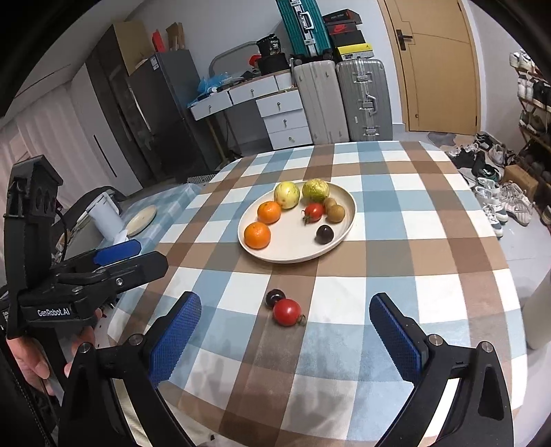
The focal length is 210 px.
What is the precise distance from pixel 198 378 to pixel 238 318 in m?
0.101

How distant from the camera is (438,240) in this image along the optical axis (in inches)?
10.09

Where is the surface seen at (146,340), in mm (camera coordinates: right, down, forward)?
(-56, 41, 64)

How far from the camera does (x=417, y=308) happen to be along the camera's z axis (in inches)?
8.00

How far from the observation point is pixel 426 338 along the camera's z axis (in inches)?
2.56

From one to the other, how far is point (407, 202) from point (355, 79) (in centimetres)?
159.8

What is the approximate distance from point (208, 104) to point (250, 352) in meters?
2.111

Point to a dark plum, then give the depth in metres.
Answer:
(274, 297), 0.251 metres

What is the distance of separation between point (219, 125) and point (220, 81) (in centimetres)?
57.7

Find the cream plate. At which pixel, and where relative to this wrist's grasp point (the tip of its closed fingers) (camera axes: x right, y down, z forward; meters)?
(295, 236), offset (0.016, -0.039, 0.215)

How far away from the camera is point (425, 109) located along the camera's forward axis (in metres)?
1.684

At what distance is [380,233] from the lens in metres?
0.302

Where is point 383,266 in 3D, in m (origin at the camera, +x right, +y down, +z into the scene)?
(0.131, 0.039, 0.259)

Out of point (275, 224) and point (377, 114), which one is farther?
point (377, 114)

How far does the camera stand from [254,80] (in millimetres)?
1437

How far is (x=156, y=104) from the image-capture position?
157.5 centimetres

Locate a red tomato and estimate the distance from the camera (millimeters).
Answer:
(287, 311), 227 millimeters

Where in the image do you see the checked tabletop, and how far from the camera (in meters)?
(430, 248), 0.253 meters

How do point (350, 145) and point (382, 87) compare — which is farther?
point (382, 87)

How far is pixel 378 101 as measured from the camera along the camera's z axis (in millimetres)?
1377

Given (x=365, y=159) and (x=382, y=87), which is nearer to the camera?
(x=365, y=159)
